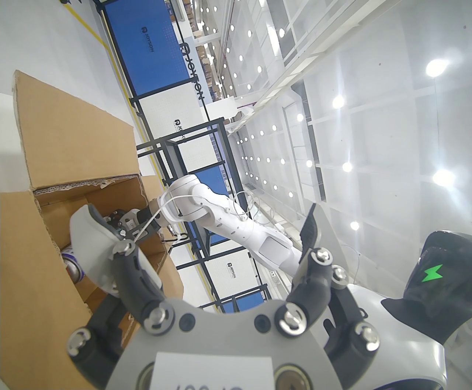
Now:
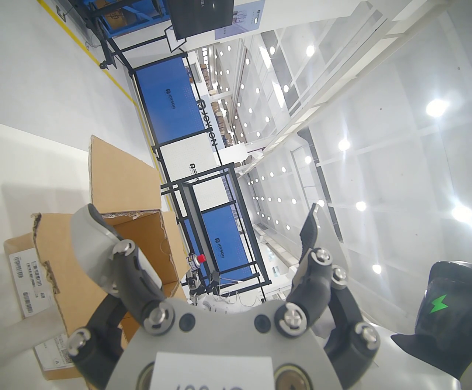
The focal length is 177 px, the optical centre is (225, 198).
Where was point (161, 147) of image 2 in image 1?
[141, 100]
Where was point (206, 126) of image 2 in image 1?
[191, 75]
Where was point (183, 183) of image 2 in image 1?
[166, 142]
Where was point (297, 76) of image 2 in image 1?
[294, 18]
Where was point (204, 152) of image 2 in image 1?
[189, 106]
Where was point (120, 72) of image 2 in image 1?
[86, 7]
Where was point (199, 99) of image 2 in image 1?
[182, 43]
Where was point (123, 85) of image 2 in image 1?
[90, 23]
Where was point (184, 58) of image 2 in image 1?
out of view
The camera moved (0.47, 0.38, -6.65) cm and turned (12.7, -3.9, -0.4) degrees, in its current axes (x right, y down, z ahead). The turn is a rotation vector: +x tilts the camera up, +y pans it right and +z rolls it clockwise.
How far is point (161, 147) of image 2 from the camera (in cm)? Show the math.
In image 1: (141, 100)
Lens distortion: small
Corrected for the turn = (141, 100) rotated by (-12.7, 3.9, 0.4) degrees = (162, 148)
Shift in x = 162 - 161 = 1 px, too small to triangulate
Depth: about 319.1 cm
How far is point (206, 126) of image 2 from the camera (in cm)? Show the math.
In image 1: (191, 75)
Lens distortion: small
Corrected for the turn = (191, 75) rotated by (-12.7, 3.9, 0.4) degrees = (207, 127)
Shift in x = 207 - 206 = 1 px, too small to triangulate
Depth: about 330.1 cm
